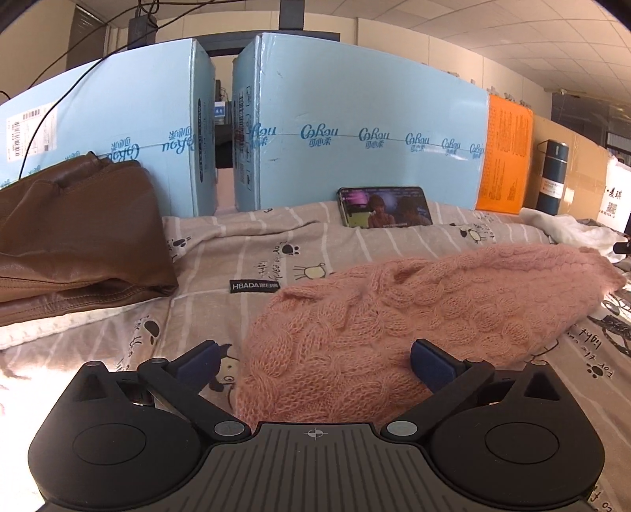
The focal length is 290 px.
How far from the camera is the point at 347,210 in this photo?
399 mm

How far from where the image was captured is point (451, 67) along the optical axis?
11.407 feet

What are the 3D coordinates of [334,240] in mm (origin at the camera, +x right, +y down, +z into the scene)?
(21, -37, 352)

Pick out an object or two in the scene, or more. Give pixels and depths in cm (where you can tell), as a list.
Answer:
- brown leather jacket (71,236): 18.4 cm
- pink knitted sweater (413,314)
- phone (385,207): 42.3 cm

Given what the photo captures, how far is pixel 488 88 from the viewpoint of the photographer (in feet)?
12.151

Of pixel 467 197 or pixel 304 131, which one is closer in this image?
pixel 304 131

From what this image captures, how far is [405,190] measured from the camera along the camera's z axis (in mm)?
446

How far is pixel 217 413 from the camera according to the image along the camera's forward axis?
2.61 inches

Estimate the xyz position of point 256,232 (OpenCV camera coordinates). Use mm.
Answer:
(-66, -42, 316)

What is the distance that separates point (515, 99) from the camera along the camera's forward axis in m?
3.860

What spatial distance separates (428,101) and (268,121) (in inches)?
10.62

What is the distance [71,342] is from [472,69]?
5493 millimetres

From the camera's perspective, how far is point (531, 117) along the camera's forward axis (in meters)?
0.514

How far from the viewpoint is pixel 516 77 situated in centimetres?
363.3

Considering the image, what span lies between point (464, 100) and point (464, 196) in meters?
0.195

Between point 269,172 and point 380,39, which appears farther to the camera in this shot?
point 380,39

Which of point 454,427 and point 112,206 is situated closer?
point 454,427

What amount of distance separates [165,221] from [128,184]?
0.213 feet
